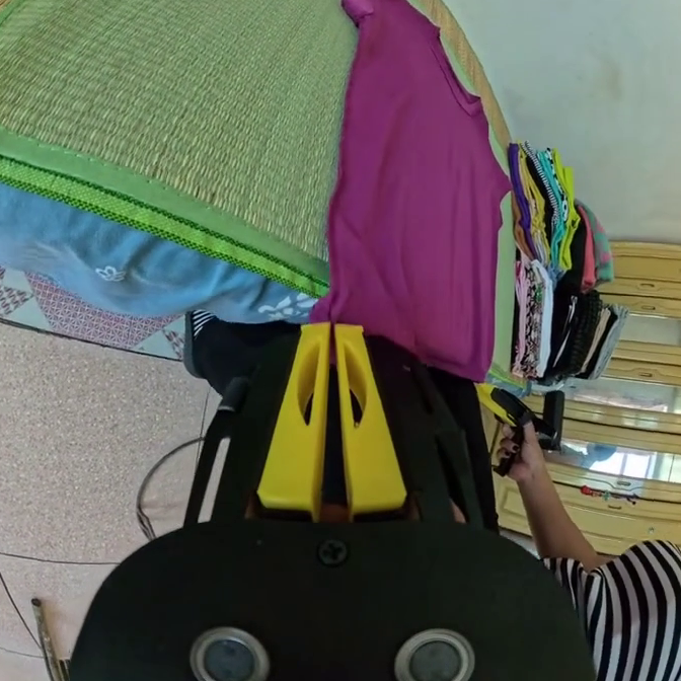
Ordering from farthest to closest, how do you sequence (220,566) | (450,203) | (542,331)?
(542,331) → (450,203) → (220,566)

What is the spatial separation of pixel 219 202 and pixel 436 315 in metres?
0.323

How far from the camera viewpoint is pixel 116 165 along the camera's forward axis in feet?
0.386

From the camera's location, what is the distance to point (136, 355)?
65.3 cm

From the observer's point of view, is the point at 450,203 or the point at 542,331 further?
the point at 542,331

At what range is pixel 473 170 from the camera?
0.514 metres

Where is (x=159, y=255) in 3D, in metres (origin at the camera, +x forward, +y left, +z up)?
(0.173, 0.129, 0.060)

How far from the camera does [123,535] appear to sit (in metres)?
0.629

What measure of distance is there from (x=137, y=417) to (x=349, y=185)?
0.808 meters

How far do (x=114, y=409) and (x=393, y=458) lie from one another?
0.854 meters

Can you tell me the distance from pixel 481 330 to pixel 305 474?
0.551m

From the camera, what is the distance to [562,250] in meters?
0.831

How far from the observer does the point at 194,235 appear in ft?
0.539

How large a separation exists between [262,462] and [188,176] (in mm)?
181

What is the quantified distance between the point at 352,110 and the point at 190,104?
0.592ft

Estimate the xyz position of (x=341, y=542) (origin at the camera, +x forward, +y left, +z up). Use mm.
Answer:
(49, 0, -41)

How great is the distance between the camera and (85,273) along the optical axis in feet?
0.553

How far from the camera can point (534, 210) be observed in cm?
76.9

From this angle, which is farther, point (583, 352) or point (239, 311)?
point (583, 352)

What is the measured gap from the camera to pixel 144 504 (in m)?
0.687

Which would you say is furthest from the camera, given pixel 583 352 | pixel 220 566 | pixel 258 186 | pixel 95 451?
pixel 583 352

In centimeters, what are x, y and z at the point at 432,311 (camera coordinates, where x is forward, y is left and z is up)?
(38.9, -12.9, 4.0)
